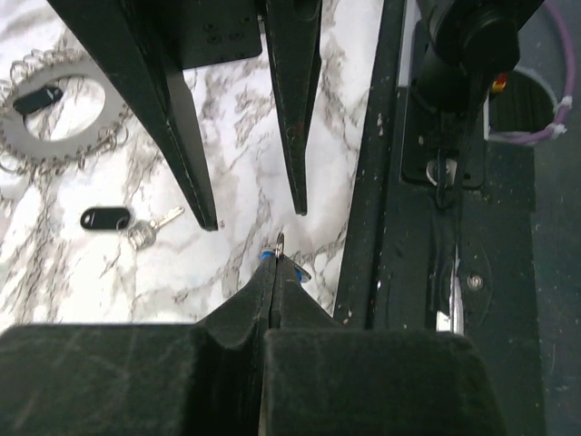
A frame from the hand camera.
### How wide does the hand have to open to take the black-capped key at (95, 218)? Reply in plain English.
Maybe 21 millimeters.

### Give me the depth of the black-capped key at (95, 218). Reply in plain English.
315 millimeters.

